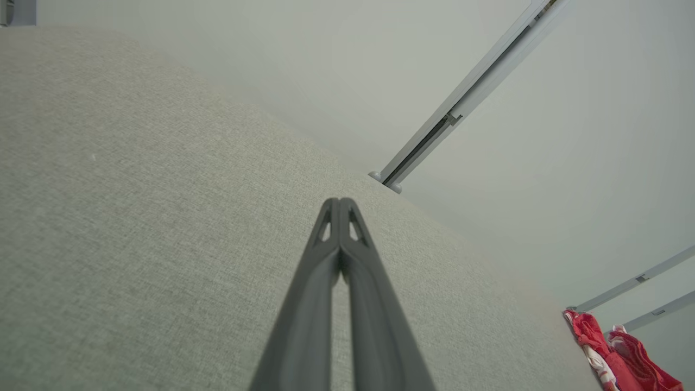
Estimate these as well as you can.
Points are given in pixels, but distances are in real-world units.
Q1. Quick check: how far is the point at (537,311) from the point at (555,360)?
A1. My estimate is 10.2 cm.

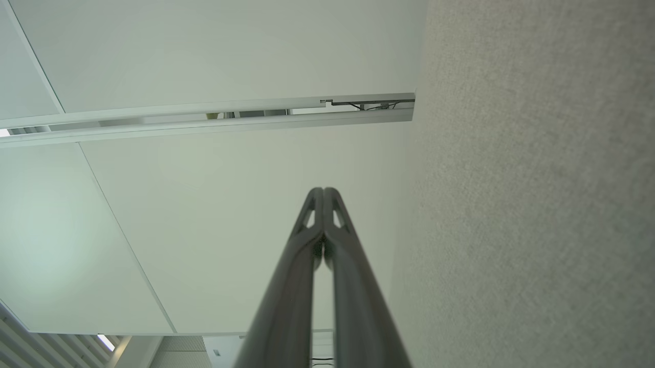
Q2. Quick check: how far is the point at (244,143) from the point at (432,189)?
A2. My estimate is 60.8 cm.

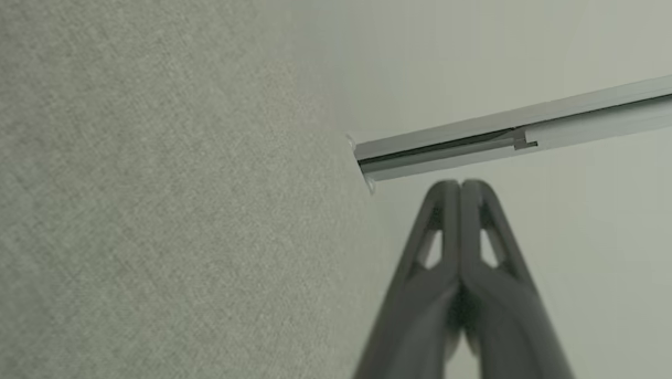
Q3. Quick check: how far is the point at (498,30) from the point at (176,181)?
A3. My estimate is 45.3 cm.

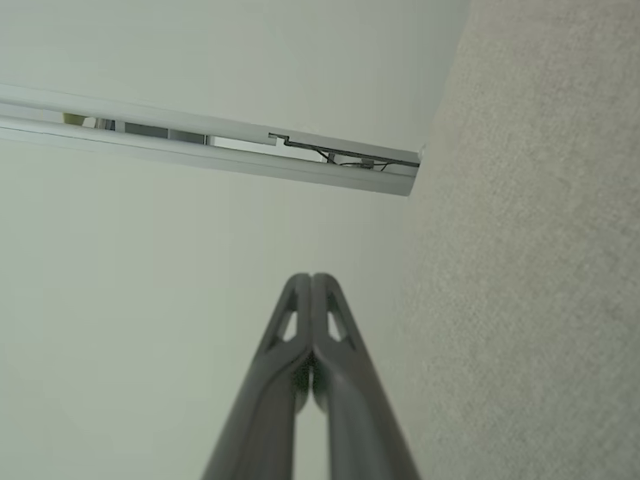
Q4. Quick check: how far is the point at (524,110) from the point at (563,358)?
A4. My estimate is 12.8 cm.

